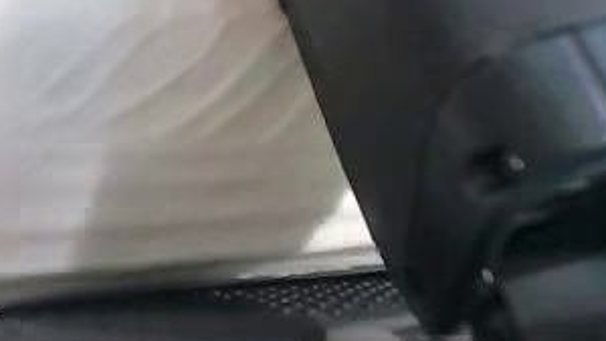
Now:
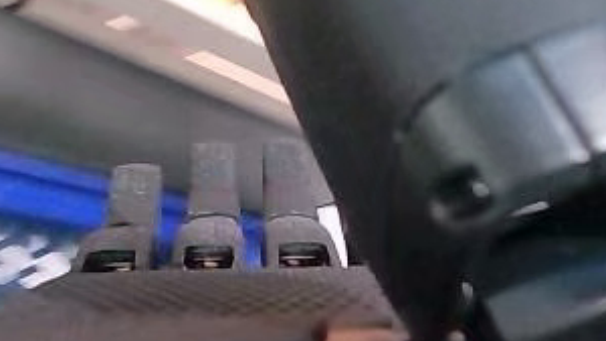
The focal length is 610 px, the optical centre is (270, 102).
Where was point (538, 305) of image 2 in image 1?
on the gripper
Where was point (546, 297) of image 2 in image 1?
on the gripper
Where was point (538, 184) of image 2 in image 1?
on the gripper
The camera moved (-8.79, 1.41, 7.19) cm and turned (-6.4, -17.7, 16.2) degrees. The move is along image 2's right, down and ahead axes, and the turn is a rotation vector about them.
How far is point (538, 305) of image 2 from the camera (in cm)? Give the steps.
In image 1: it moves with the camera, so can't triangulate
Depth ≈ 5.6 cm
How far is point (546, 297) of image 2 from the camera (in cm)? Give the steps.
In image 1: it moves with the camera, so can't triangulate
Depth ≈ 5.6 cm
